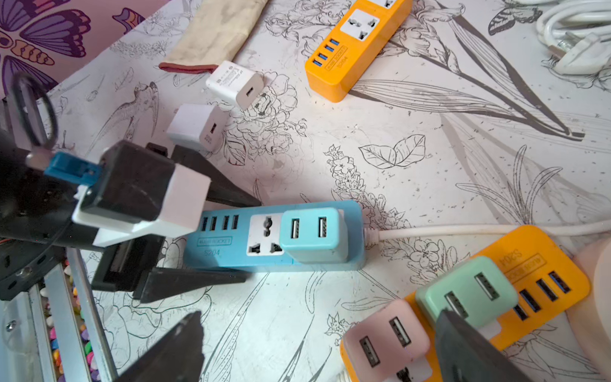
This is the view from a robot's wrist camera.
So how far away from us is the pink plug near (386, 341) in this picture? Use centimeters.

12.8

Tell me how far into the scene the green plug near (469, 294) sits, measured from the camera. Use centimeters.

12.6

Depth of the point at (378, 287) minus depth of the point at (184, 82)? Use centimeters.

-18.0

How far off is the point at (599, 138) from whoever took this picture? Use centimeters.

20.3

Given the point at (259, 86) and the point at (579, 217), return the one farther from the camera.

point at (259, 86)

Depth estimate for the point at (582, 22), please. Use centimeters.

23.0

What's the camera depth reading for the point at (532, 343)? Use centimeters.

16.9

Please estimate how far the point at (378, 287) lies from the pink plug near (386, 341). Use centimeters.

8.2

